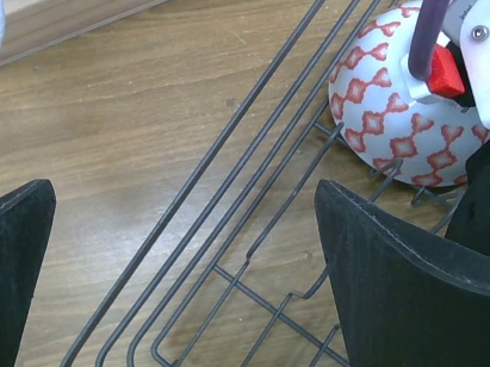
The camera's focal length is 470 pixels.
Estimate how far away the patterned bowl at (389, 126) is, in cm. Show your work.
Physical size ≈ 9.8 cm
Edges: (362, 31), (442, 186)
Apparent size = √((442 - 362)² + (186 - 31)²) = 174 px
Depth = focal length × physical size / apparent size = 470 × 9.8 / 174 = 26.5 cm
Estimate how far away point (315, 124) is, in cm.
31.2
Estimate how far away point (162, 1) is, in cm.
35.6
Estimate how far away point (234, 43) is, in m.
0.34
